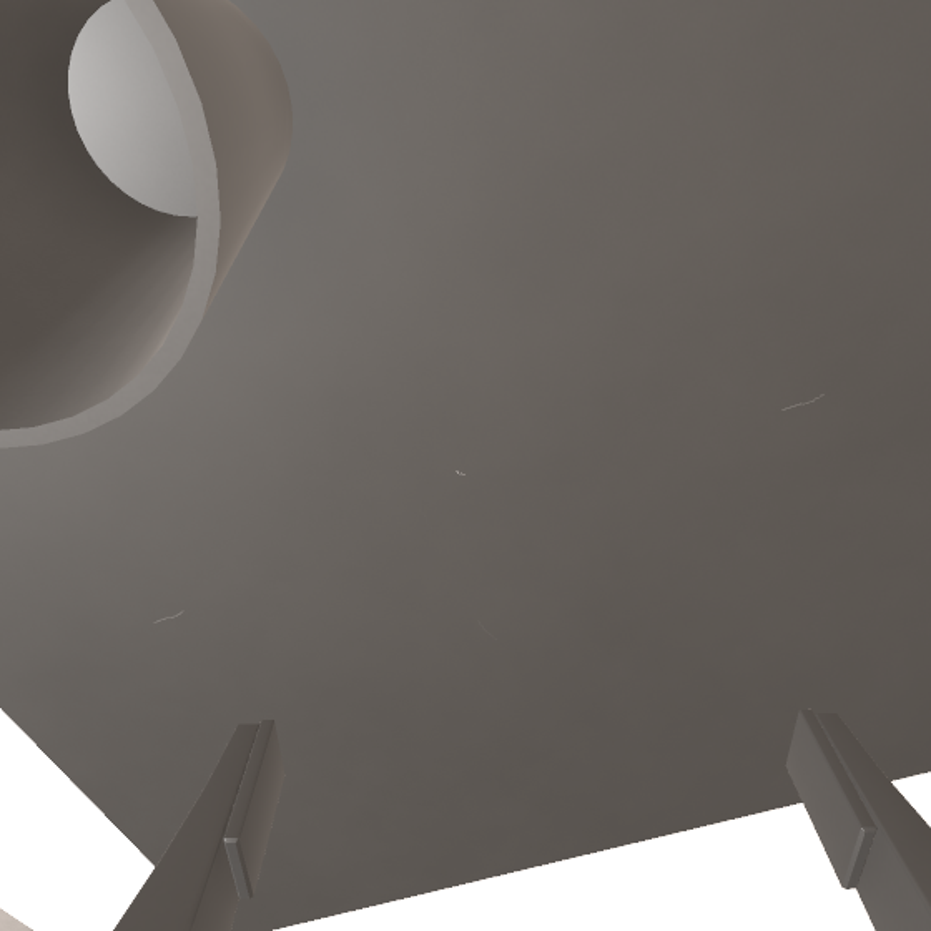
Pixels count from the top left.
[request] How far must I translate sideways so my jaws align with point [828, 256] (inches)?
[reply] right: 3.4
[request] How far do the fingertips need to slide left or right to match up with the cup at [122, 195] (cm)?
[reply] left: 10.1
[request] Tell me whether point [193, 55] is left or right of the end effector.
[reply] left
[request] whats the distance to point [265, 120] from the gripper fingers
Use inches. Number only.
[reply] 5.0
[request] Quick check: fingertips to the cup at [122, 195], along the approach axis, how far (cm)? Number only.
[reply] 10.2
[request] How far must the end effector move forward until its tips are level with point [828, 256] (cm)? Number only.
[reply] 10.8
